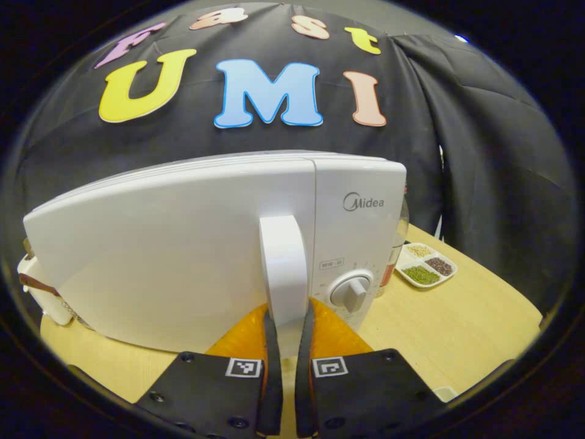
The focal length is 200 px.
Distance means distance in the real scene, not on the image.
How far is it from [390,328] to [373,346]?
0.05 meters

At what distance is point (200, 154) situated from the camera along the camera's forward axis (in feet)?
1.64

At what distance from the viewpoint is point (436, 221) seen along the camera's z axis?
78.0 centimetres

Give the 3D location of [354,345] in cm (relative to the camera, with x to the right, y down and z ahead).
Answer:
(3.3, 7.4, 7.8)

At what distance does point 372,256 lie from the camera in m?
0.14

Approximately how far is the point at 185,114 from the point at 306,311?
62.2 cm

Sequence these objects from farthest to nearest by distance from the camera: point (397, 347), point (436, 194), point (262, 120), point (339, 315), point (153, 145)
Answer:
point (436, 194) → point (262, 120) → point (153, 145) → point (397, 347) → point (339, 315)

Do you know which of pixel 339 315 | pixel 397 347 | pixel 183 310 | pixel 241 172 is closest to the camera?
pixel 241 172

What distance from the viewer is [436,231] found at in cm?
80.7

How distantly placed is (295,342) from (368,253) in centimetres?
9.5

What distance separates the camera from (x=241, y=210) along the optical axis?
106mm

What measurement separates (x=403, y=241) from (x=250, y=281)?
0.735 ft

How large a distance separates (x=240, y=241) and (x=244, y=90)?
607 millimetres

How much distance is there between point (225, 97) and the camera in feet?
1.51

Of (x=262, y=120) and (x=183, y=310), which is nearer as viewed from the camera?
(x=183, y=310)

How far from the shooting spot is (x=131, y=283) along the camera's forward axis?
4.23 inches

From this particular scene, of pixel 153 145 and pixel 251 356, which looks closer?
pixel 251 356

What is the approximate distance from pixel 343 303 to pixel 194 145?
22.54 inches

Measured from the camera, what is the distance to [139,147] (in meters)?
0.40

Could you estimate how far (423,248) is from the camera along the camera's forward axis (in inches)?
16.07

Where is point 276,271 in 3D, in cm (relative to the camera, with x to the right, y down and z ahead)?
(-0.8, 2.9, 9.3)

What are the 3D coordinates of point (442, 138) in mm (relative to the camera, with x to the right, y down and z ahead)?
(693, -432, 623)
